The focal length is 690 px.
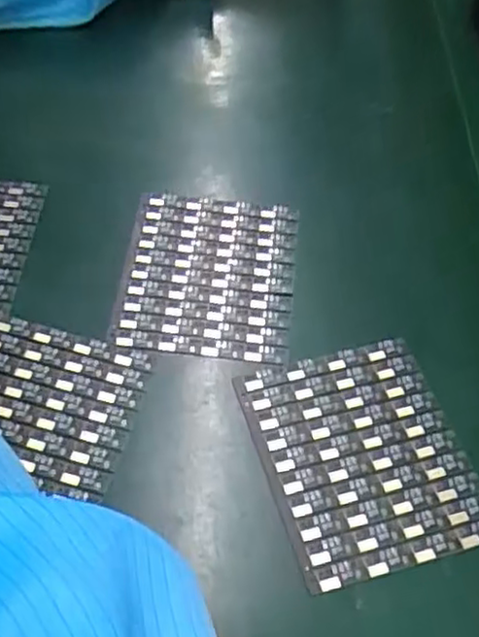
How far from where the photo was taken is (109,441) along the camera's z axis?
292 millimetres

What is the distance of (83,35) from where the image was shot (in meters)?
0.491

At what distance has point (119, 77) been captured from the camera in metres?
0.484

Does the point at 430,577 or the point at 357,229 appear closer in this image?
the point at 430,577

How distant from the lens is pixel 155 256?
14.04 inches

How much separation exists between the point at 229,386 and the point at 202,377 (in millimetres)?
13

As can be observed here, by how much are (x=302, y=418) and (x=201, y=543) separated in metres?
0.072

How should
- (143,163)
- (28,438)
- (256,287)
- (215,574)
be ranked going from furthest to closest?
(143,163) > (256,287) > (28,438) > (215,574)

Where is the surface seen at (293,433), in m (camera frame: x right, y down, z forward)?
(0.024, 0.050, 0.298)

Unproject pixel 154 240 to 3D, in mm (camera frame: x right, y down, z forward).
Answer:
(-45, -41, 364)

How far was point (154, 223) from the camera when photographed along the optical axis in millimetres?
371

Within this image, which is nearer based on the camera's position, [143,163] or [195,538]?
[195,538]

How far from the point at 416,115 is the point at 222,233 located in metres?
0.176

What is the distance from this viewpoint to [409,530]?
27.6 cm

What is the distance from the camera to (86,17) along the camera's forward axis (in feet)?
1.658

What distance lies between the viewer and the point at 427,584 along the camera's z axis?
0.264 metres

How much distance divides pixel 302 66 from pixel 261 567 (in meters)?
0.373

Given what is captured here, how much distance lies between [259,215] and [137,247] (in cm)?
6.9

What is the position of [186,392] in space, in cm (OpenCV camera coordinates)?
(-2.4, 3.4, 30.7)

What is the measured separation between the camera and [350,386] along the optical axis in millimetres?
316

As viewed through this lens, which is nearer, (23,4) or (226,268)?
(226,268)

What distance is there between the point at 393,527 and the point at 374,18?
41.1 cm

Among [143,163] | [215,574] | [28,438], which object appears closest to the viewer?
[215,574]
